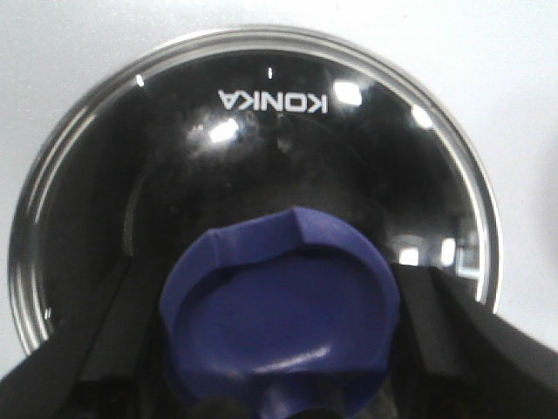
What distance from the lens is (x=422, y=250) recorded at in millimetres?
163

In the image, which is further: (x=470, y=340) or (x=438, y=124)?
(x=438, y=124)

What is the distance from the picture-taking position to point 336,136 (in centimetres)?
16.1

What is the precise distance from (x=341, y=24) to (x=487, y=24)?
0.083 meters

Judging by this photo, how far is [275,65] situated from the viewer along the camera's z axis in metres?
0.149

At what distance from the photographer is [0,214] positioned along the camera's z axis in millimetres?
226

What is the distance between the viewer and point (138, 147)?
15.7cm

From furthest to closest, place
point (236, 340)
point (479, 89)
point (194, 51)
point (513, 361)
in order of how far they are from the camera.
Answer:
point (479, 89) > point (194, 51) > point (236, 340) > point (513, 361)

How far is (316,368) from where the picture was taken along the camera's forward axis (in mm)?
93

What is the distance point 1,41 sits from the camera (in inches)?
8.72

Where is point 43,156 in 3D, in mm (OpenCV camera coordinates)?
(-78, -11, 143)

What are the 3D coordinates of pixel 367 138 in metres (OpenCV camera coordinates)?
(0.033, -0.019, 0.160)

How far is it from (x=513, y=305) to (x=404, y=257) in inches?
5.15

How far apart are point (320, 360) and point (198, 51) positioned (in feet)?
0.349

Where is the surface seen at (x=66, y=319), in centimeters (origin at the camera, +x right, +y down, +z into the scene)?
(-3.9, 2.3, 7.8)

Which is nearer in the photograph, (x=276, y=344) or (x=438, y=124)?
(x=276, y=344)

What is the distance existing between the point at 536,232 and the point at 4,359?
0.306 meters

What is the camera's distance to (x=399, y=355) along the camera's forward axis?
0.090m

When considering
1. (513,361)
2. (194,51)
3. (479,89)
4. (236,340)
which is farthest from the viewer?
(479,89)

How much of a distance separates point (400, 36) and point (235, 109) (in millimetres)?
129

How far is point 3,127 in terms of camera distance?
223 millimetres

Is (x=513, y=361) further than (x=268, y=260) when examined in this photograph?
No

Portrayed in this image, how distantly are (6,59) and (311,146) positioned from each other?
0.172 metres
